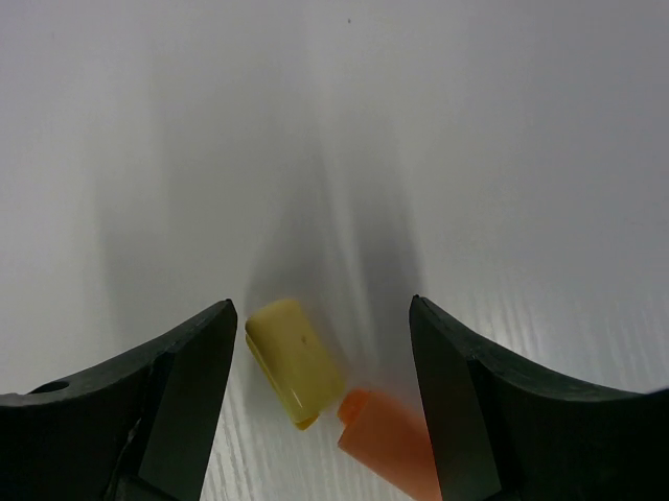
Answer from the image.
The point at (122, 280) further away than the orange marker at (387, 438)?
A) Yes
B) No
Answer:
A
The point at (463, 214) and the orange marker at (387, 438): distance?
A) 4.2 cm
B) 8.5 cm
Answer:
B
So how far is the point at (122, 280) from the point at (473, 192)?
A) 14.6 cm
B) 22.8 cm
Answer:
A
